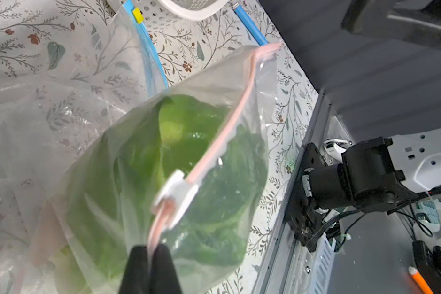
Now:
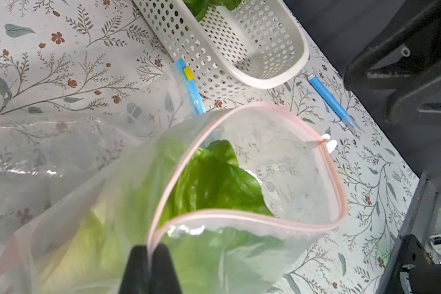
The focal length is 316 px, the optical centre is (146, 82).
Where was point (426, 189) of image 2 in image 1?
[322, 103]
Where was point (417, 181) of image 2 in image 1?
[316, 96]
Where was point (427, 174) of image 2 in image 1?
[324, 90]
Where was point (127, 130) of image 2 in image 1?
[50, 73]
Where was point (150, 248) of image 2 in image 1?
on the gripper
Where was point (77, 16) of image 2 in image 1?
out of view
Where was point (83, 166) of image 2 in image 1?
out of view
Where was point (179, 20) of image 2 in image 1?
out of view
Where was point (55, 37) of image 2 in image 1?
out of view
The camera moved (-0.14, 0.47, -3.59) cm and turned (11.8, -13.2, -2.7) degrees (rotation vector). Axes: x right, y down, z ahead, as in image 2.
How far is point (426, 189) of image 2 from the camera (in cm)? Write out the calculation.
Match in image 1: (322, 103)
Lens distortion: small, but non-square pixels can throw off triangulation
Depth: about 63.2 cm
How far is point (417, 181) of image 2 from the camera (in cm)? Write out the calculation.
Match in image 1: (316, 96)
Lens distortion: small, but non-square pixels can throw off triangulation
Depth: about 63.1 cm
